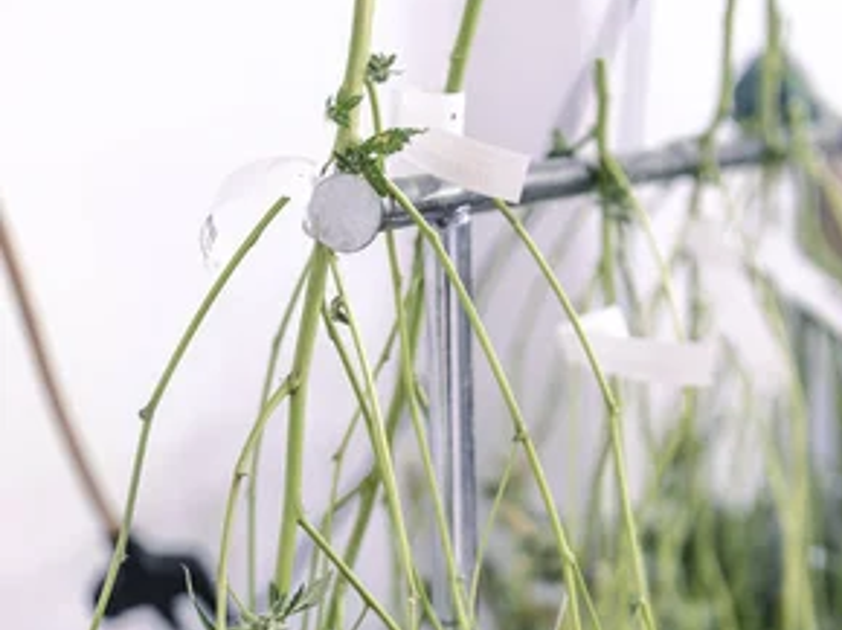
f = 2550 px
Am I right that the spot at <686, 506> is closer to the camera than the metal pole seen at <454, 439>, or not? no
Report the depth value at the hanging cannabis plant seen at <796, 628>. Use feet. roughly 9.0 feet
Work out how far the spot at <326, 431> is from the camera's viewpoint. Use feet. roughly 7.1 feet
